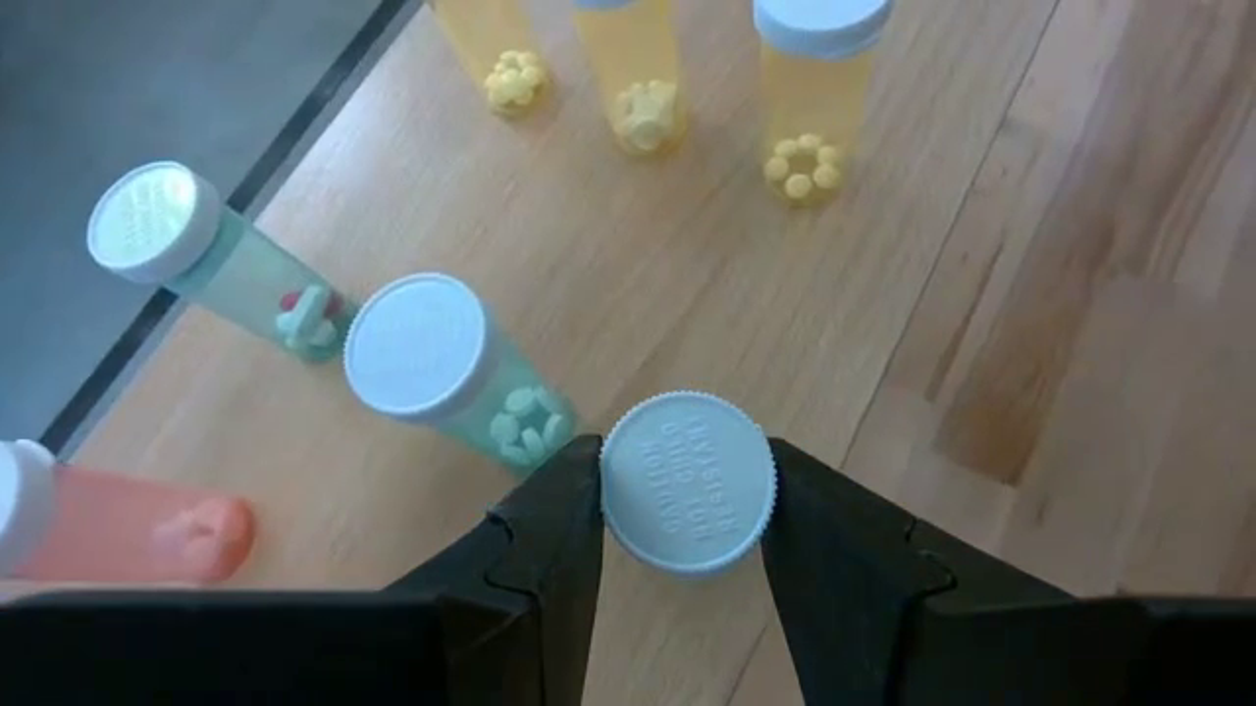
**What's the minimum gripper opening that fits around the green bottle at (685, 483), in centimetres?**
About 2.4 cm.

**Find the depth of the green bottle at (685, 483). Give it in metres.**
Somewhere near 0.088 m.

